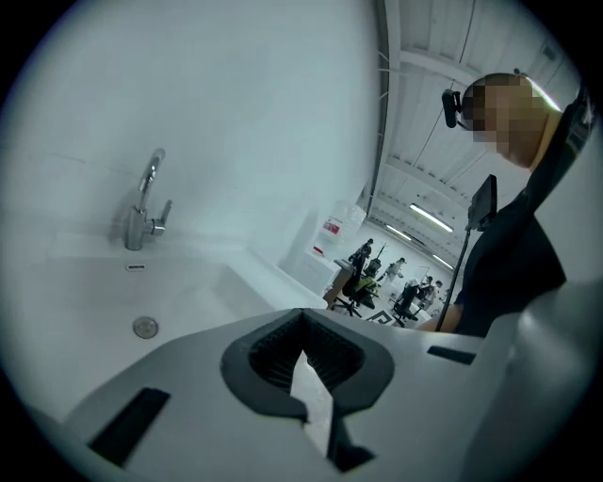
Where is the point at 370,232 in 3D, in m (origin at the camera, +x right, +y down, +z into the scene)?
(2.730, -0.233, 5.377)

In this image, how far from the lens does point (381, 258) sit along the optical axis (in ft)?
16.726

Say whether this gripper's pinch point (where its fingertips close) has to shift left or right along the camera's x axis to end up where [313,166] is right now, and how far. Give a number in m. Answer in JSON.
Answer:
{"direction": "right", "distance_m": 0.067}

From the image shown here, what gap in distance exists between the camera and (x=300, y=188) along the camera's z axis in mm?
914

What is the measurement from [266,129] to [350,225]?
0.806m

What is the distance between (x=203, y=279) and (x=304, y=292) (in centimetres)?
38.5

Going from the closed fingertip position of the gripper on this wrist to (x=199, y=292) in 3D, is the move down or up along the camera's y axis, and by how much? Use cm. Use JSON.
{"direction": "down", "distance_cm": 11.1}

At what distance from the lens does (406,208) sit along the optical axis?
3720 millimetres

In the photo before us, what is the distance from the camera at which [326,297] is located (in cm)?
200.5

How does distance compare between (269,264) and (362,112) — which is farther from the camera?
(362,112)

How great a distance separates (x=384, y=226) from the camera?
5.101 m

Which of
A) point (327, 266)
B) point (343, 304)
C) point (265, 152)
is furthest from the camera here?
point (343, 304)

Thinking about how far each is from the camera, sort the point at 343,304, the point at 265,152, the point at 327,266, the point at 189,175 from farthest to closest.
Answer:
the point at 343,304 → the point at 327,266 → the point at 265,152 → the point at 189,175

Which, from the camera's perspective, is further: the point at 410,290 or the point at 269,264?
the point at 410,290

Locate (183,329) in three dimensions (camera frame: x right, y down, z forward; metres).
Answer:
(-0.284, 0.217, 0.249)

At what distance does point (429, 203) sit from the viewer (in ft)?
9.162

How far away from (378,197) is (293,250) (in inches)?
157.44

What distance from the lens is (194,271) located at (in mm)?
397

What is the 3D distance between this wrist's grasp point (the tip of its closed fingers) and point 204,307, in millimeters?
403

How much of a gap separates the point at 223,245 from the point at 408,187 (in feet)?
12.658

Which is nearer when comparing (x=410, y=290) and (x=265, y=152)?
(x=265, y=152)

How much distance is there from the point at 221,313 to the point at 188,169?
449 millimetres

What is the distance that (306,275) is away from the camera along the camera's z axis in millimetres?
1056

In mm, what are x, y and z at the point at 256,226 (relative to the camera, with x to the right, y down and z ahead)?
(-246, -68, 754)

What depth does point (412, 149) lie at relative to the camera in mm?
1765

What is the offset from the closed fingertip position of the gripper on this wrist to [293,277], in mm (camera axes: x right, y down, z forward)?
(-76, 250, 992)

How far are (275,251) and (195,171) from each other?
0.769 metres
